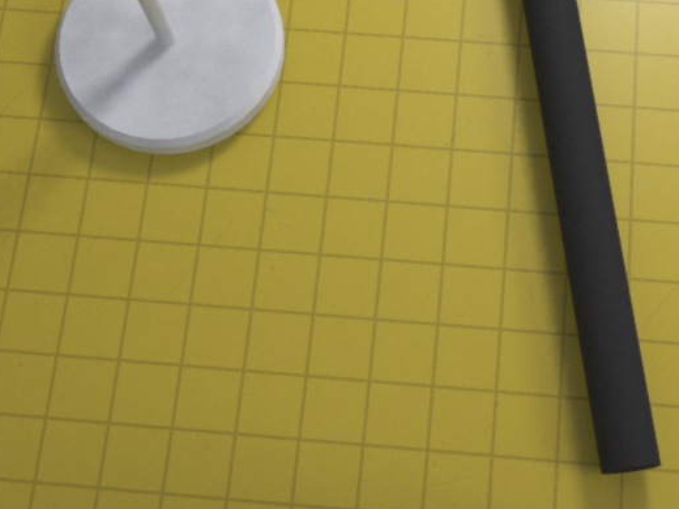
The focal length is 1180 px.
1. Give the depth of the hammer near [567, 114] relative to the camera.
20.1 inches
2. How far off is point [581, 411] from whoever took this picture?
19.7 inches
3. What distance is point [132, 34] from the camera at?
21.7 inches
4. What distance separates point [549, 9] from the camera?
20.7 inches
